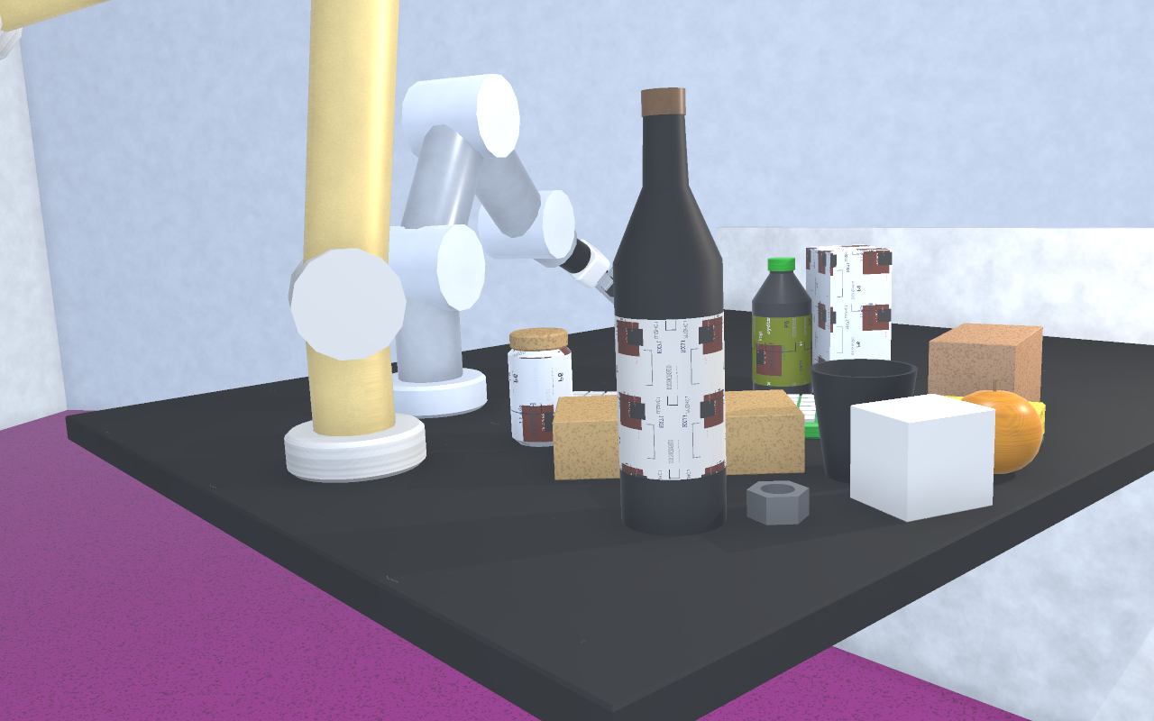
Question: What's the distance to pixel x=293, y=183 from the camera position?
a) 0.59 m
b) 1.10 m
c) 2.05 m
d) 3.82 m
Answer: d

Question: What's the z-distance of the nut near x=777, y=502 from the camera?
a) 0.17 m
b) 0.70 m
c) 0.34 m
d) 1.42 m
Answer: b

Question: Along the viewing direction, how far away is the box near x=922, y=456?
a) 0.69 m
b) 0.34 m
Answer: a

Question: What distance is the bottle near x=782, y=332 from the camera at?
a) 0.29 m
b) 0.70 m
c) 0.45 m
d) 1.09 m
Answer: d

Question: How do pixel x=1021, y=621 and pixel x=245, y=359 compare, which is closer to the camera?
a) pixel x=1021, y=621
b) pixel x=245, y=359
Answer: a

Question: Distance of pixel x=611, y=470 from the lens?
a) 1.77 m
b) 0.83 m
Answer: b

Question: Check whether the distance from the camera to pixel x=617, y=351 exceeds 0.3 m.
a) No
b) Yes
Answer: b

